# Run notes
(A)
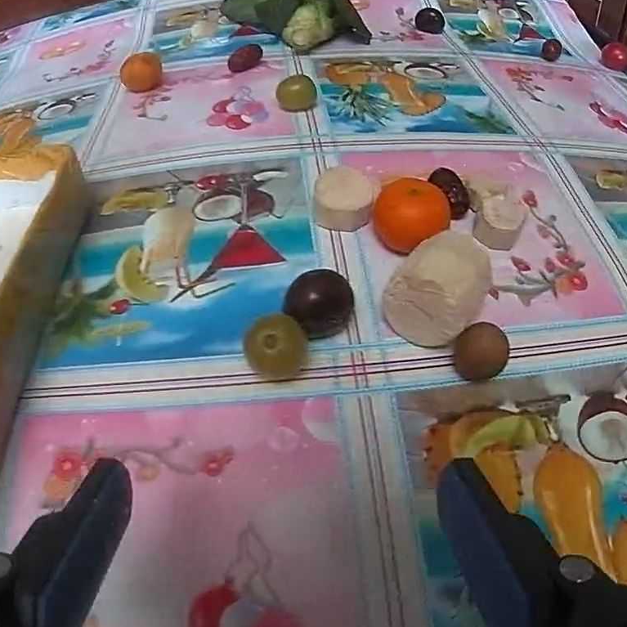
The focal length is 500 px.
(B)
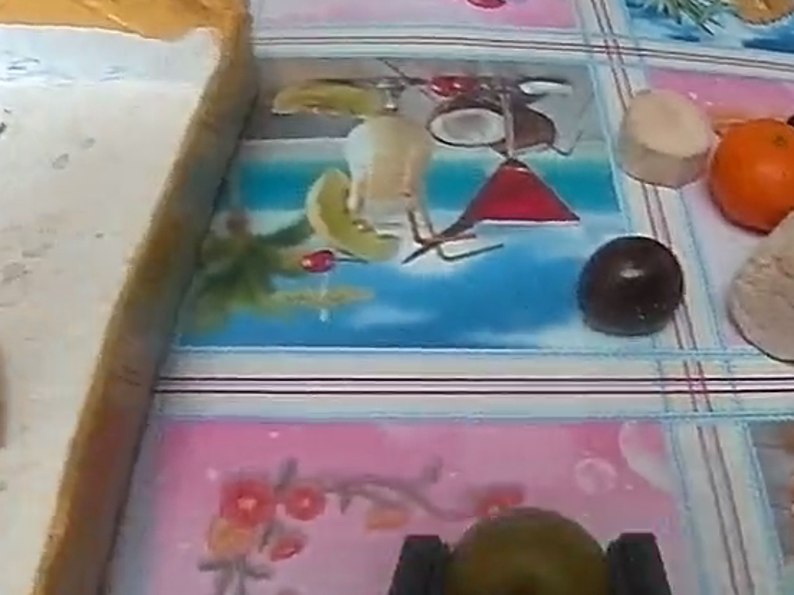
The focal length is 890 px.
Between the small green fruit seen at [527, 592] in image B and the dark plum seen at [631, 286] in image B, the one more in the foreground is the small green fruit.
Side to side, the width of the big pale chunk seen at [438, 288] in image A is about 0.03 metres.
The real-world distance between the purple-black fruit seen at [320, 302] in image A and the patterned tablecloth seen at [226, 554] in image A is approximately 0.09 metres.
